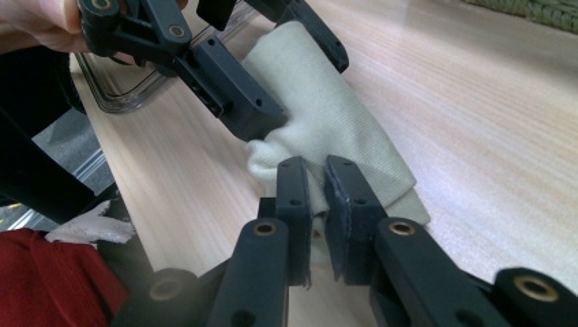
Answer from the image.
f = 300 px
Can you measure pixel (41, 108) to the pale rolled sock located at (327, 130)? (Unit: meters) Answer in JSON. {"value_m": 1.561}
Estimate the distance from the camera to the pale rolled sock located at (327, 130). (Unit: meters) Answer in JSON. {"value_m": 0.094}
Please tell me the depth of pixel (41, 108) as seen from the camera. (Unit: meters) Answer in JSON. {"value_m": 1.231}
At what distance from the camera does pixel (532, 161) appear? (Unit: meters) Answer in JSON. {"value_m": 0.105}
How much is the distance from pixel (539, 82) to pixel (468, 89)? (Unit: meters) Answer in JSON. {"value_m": 0.025}
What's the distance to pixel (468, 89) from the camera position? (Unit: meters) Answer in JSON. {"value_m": 0.126}
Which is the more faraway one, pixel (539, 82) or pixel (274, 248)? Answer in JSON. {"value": "pixel (539, 82)"}
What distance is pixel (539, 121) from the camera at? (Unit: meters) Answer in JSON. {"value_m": 0.110}
